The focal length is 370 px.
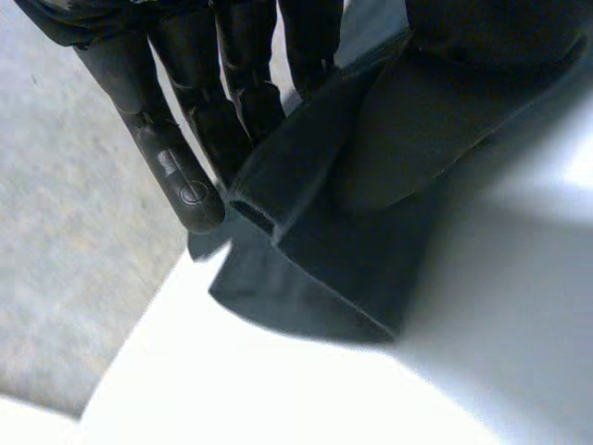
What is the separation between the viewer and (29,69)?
0.51 metres

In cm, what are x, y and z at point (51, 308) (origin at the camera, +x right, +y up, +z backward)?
(-38.7, -13.0, -56.7)

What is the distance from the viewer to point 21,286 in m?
0.55

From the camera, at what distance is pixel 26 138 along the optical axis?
523mm

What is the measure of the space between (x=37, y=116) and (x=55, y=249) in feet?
0.65

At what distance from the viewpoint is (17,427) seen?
0.52 m

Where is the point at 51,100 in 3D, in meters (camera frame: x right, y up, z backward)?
(-0.361, 0.183, -0.528)

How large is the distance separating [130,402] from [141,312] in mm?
173

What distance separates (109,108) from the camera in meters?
0.56

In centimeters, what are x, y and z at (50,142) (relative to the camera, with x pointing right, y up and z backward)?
(-36.7, 12.4, -53.5)

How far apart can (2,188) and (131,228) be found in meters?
0.18

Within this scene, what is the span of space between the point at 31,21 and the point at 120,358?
52.0 centimetres

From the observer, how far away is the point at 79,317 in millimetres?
584

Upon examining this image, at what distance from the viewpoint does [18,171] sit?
52.5cm

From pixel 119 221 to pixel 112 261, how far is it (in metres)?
0.07

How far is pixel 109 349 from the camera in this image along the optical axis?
1.995 feet

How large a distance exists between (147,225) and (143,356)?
0.678 feet

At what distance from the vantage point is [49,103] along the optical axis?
52.8 cm
